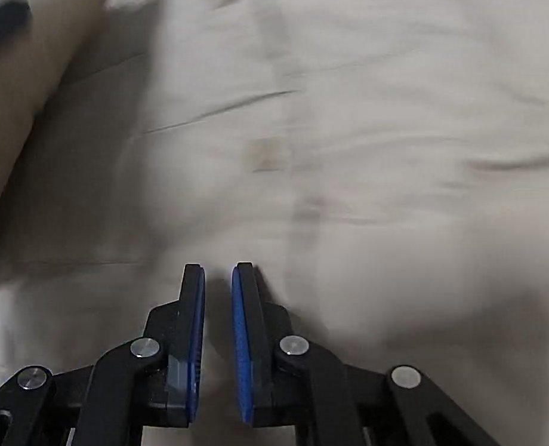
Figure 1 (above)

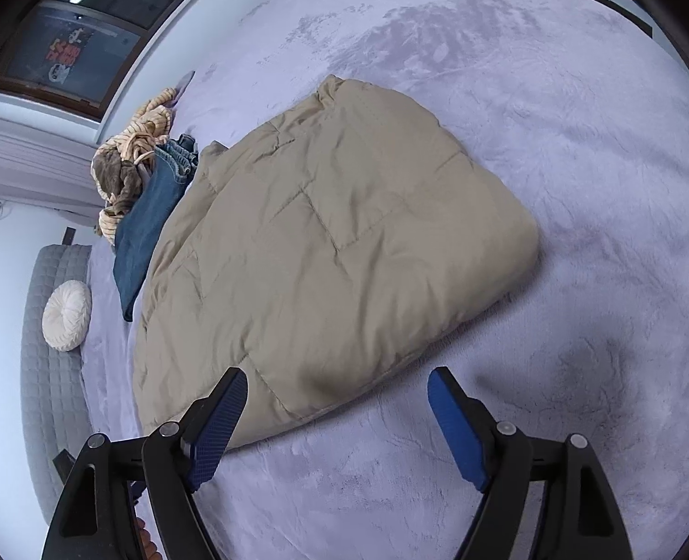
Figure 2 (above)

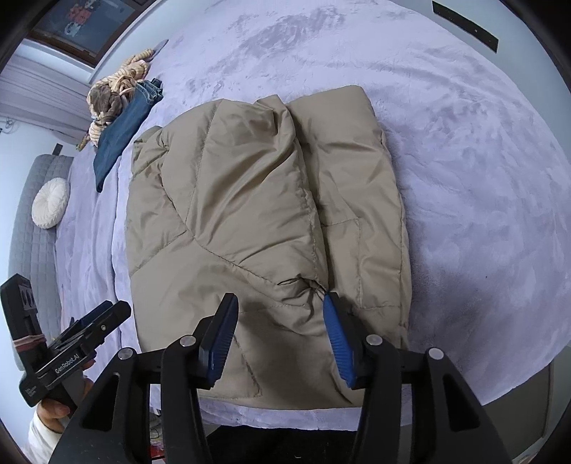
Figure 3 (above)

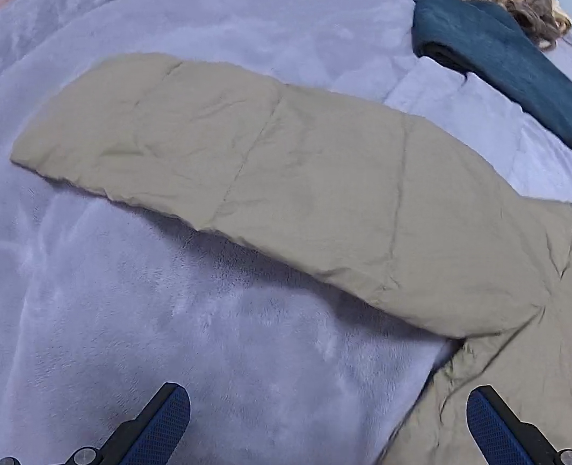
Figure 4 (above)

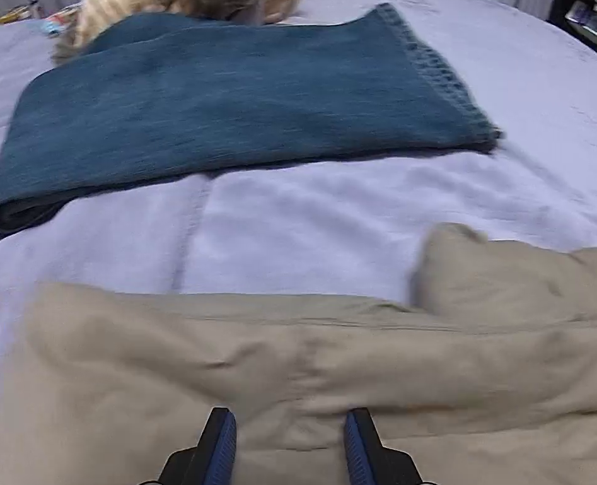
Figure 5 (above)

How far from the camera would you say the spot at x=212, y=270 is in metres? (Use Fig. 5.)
0.216 m

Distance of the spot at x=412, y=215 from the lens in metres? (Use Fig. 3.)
0.173 m

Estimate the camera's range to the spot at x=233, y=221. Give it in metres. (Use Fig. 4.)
0.166 m

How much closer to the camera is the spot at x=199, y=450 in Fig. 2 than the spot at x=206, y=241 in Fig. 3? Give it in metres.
0.088 m

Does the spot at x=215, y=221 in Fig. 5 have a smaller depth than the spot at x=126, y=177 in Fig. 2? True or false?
True

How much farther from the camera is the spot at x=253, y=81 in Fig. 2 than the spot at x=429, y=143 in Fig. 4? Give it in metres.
0.216 m

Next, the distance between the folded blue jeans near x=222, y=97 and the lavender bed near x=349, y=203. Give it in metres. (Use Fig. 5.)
0.144 m

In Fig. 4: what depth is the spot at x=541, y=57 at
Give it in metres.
0.409 m

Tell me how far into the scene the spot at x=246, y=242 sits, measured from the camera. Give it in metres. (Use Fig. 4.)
0.163 m

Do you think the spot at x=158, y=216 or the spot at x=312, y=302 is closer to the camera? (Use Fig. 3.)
The spot at x=312, y=302

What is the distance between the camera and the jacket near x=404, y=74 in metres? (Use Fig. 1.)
0.125 m

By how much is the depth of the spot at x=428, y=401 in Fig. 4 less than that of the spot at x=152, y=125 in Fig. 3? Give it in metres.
0.310 m

